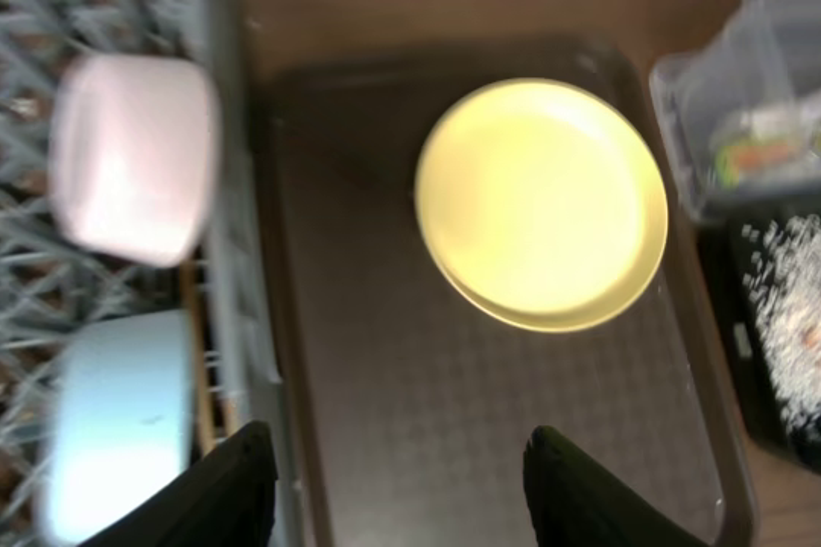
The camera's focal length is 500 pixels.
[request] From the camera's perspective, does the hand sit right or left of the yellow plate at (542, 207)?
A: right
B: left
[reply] B: left
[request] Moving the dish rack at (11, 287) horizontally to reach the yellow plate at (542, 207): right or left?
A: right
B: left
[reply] A: right
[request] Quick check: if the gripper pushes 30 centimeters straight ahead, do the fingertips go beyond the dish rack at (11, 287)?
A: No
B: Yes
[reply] B: Yes
